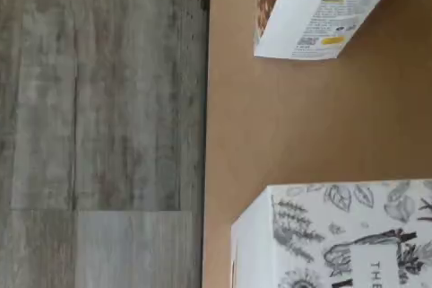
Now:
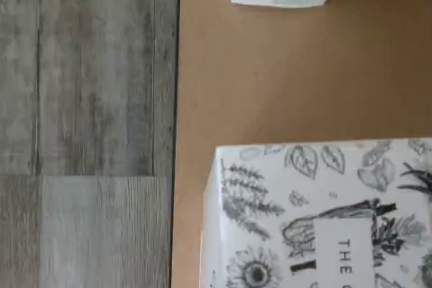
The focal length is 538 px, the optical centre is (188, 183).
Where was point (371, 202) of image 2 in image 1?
[396, 231]
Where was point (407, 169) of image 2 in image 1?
[424, 204]
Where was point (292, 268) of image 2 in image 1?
[333, 286]
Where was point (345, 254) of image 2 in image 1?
[376, 274]
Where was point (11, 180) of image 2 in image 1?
[49, 215]
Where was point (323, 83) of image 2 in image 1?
[337, 127]
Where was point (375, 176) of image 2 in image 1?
[398, 210]
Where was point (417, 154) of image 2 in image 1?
[431, 192]
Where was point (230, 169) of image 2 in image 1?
[279, 203]
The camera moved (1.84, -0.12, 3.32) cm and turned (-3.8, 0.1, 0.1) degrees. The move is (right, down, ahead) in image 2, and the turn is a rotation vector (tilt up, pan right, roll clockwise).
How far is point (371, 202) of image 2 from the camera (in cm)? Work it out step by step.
Match in image 1: (396, 231)
Lens distortion: small
With the camera's turn undone = (396, 231) rotated by (3.8, -0.1, -0.1) degrees = (394, 195)
Shift in x = 394 − 371 = 23 px
Pixels from centre = 394 − 188 = 206 px
Depth = (focal length × move right − pixels from centre × move ahead) / shift = (538 × 1.84 − 206 × 3.32) / 23 = (989.92 − 683.92) / 23 = 306 / 23 = 13.3 cm
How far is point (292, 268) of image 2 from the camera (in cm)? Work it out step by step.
Match in image 1: (333, 286)
Lens distortion: small
With the camera's turn undone = (333, 286) rotated by (3.8, -0.1, -0.1) degrees = (331, 249)
Shift in x = 331 − 292 = 39 px
Pixels from centre = 331 − 188 = 143 px
Depth = (focal length × move right − pixels from centre × move ahead) / shift = (538 × 1.84 − 143 × 3.32) / 39 = (989.92 − 474.76) / 39 = 515.16 / 39 = 13.2 cm
